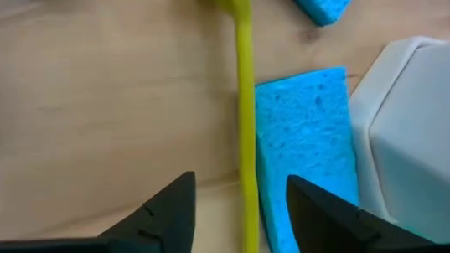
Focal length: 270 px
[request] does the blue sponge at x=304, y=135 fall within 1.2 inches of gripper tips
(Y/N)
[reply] N
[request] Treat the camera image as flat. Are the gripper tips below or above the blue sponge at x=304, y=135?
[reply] below
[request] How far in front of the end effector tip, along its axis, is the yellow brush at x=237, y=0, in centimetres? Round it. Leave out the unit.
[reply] 4
